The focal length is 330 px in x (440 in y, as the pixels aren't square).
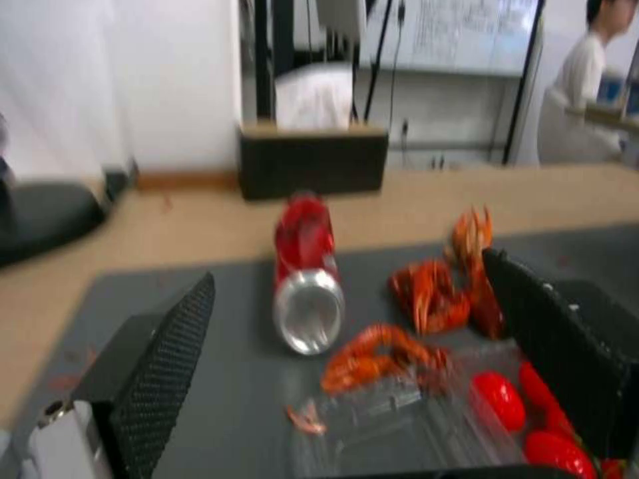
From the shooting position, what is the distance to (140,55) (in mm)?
437

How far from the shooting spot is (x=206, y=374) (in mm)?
238

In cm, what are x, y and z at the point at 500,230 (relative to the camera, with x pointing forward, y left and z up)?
(43.6, -24.7, 1.3)

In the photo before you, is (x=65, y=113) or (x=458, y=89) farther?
(x=458, y=89)

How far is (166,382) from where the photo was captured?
87 mm

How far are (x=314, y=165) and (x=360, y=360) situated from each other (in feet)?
0.954

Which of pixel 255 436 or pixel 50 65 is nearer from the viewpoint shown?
pixel 255 436

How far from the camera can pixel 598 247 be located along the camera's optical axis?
408 millimetres

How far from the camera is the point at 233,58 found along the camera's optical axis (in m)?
0.473

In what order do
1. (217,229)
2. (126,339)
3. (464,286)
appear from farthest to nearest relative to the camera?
(217,229), (464,286), (126,339)

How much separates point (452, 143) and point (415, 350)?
10.164ft

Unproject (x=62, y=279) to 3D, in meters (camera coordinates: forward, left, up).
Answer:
(0.320, 0.255, -0.027)

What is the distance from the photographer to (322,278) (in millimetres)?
232

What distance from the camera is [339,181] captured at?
0.500 metres

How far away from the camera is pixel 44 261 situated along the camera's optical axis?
342 millimetres

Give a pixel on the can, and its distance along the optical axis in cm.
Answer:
[307, 273], 23.4 cm

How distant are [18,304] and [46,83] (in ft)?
0.950

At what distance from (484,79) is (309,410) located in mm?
3232
